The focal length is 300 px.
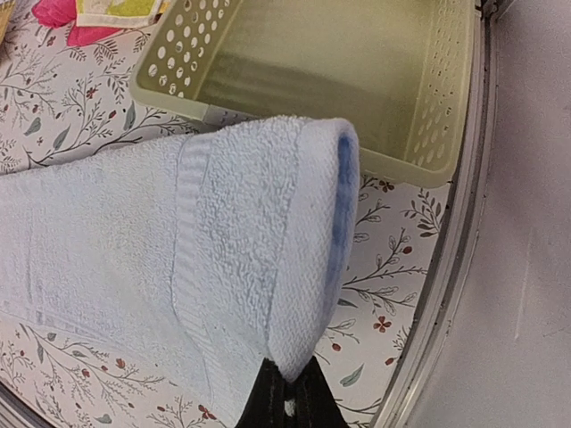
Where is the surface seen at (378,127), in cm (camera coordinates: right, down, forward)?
(7.5, -6.9, 23.6)

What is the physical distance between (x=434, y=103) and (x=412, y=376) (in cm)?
22.7

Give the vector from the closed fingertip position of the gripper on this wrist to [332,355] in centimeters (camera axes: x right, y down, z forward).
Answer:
(3.6, 6.6, 13.8)

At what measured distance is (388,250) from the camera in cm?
23.4

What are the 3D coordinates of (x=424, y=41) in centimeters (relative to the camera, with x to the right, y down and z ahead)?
(13.0, -16.2, 23.7)

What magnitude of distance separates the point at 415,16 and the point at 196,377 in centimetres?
38.6

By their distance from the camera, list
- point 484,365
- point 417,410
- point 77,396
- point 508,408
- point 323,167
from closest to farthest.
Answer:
point 323,167
point 508,408
point 484,365
point 417,410
point 77,396

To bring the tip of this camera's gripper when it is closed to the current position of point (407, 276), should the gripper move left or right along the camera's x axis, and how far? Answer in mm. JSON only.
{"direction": "right", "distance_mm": 97}

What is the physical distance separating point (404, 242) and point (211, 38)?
9.46 inches

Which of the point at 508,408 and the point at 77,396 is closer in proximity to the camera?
the point at 508,408

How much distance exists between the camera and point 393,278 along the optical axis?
23.2cm

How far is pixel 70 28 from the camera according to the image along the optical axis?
27.0cm

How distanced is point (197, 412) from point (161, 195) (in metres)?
0.203

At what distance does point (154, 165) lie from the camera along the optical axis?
0.205m

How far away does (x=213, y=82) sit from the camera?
9.70 inches

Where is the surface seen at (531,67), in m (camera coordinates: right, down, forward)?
(0.245, -0.145, 0.211)

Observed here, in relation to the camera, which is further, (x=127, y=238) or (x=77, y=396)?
(x=77, y=396)

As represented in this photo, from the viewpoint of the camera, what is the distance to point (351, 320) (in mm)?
232

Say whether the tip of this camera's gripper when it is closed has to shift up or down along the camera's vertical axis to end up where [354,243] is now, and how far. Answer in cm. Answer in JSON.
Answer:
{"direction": "up", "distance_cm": 2.7}

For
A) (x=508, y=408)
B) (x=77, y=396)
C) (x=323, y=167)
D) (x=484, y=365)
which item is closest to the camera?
(x=323, y=167)

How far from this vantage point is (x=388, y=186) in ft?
0.774

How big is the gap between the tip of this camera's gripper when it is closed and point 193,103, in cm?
14.5

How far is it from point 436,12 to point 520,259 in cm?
23.8

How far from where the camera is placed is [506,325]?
18.4 cm

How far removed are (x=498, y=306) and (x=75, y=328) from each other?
39.4cm

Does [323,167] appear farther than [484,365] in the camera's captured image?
No

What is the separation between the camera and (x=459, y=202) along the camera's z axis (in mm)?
242
